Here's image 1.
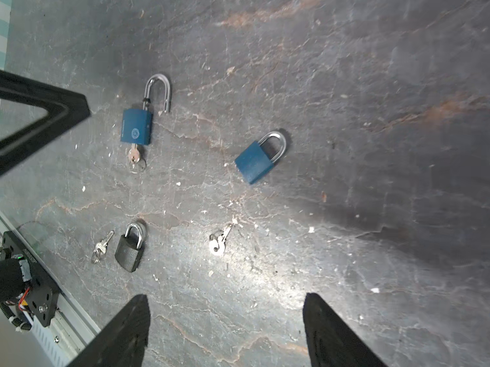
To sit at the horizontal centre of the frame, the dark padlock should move right.
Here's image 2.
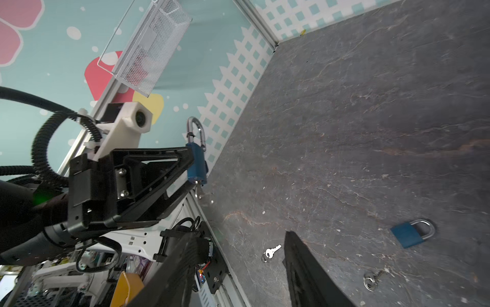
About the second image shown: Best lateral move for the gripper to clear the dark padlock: left.
